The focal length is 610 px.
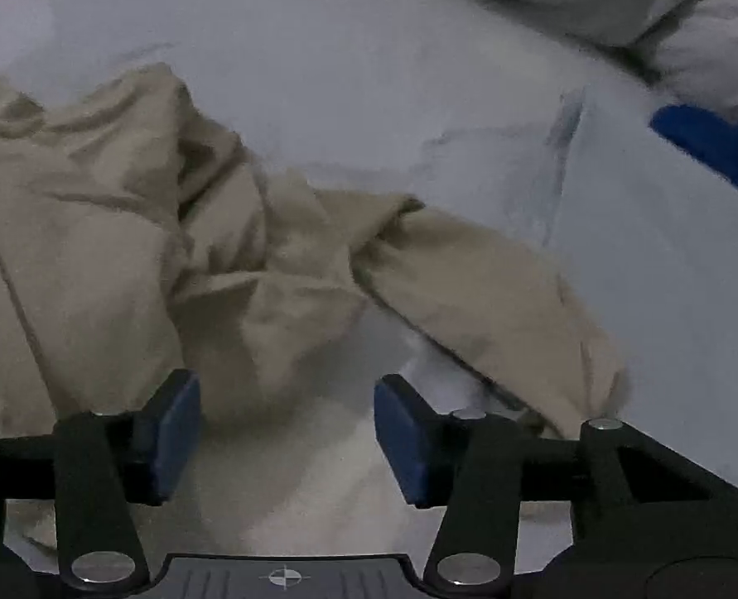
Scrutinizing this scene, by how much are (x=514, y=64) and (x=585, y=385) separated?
1.482ft

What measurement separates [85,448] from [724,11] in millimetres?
928

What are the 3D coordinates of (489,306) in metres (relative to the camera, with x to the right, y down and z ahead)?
(0.070, 0.005, 0.354)

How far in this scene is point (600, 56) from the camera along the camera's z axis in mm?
801

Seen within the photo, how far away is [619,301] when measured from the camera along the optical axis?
38.9 centimetres

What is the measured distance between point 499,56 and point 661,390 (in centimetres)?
44.0

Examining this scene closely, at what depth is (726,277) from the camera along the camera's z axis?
0.456 metres

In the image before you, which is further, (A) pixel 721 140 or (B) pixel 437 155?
(A) pixel 721 140

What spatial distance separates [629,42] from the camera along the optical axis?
2.593ft

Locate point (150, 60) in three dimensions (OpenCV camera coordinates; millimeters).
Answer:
(-160, -176, 411)

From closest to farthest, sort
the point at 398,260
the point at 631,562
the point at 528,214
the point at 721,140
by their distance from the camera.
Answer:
the point at 631,562 → the point at 398,260 → the point at 528,214 → the point at 721,140

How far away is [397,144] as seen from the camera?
46.5cm

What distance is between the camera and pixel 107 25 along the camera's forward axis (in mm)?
417

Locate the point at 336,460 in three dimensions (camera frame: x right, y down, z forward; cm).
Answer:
(-1.4, 7.7, 28.9)

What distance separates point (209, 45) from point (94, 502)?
0.457 m

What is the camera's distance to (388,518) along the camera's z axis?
0.282 m

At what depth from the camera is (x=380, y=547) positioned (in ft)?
0.891

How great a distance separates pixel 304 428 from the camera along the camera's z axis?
0.957 ft

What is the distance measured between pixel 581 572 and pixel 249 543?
219 millimetres

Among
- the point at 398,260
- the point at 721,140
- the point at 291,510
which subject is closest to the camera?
the point at 291,510

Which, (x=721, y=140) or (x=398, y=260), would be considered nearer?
(x=398, y=260)

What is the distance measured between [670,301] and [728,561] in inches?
15.59

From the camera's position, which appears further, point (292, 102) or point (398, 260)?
point (292, 102)
